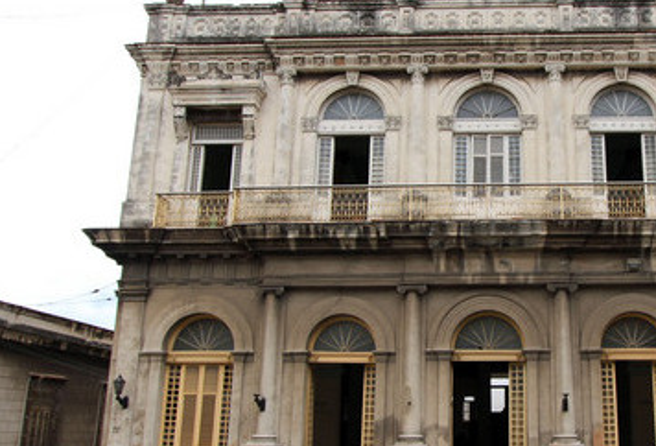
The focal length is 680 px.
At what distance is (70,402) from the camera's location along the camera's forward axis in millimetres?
24459

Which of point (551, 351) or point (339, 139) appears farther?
point (339, 139)

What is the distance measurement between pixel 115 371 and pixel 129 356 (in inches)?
19.4

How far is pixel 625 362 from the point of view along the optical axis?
1524cm

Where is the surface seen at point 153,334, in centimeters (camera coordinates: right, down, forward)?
(-413, 281, 1803)

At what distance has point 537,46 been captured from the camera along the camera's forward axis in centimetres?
1789

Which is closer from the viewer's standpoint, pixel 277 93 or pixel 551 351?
pixel 551 351

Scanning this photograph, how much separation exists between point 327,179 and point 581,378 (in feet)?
27.6

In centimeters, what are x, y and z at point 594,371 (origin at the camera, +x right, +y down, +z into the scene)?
(628, 350, 1506)

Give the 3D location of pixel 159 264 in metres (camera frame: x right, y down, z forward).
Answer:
(-4.07, 1.11, 18.55)

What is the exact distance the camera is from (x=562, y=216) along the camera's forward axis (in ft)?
52.8

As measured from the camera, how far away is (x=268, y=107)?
19.6 meters

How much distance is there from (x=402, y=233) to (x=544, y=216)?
3.52 metres

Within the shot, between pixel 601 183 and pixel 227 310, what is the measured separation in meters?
9.83

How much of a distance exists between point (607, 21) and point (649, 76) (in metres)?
1.92

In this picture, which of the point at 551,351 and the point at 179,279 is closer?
the point at 551,351

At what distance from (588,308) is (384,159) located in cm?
661

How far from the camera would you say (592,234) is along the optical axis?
1541cm

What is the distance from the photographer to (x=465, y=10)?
739 inches

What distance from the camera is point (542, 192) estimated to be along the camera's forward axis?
16.5 m

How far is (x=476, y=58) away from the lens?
18258 mm
